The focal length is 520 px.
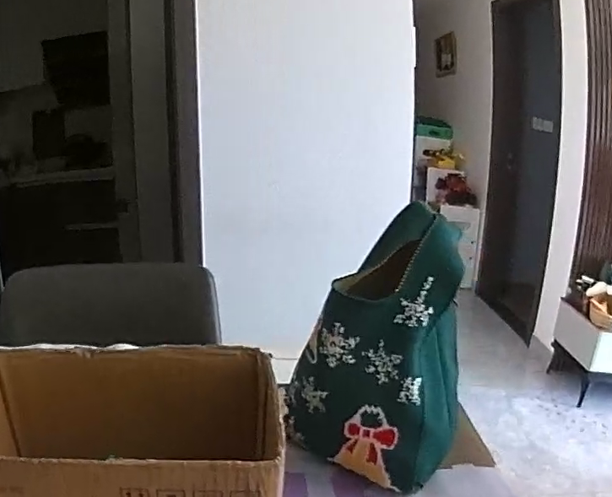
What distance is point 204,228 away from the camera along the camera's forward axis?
4.853 ft

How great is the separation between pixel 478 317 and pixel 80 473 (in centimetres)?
317.6

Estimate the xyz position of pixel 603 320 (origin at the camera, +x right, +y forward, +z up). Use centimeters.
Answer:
(132.7, 202.5, -21.7)

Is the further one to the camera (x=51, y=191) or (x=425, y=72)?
(x=425, y=72)

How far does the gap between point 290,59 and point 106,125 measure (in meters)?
2.436

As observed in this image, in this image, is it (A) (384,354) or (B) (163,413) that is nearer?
(B) (163,413)

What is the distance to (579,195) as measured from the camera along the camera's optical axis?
7.651 ft

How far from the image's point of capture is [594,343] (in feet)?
6.725

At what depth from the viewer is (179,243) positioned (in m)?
1.510

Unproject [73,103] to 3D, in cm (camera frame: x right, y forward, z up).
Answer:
(-155.9, 335.0, 111.2)

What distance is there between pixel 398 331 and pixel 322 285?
111.4 centimetres

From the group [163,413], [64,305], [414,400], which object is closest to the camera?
[163,413]

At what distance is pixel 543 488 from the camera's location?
1.548 m

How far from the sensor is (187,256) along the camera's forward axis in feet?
4.908

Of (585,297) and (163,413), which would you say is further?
(585,297)

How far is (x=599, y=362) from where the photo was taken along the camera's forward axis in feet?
6.741

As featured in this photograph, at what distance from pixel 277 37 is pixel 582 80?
168.5 cm

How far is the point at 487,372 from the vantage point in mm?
2406

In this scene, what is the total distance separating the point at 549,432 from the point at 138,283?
1.815 m

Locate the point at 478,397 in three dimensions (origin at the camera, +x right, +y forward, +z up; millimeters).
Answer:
(783, 2166, -609)

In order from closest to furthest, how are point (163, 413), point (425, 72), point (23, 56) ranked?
point (163, 413) < point (23, 56) < point (425, 72)

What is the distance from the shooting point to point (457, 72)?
3.895 m

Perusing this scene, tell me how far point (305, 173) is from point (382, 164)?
225 mm
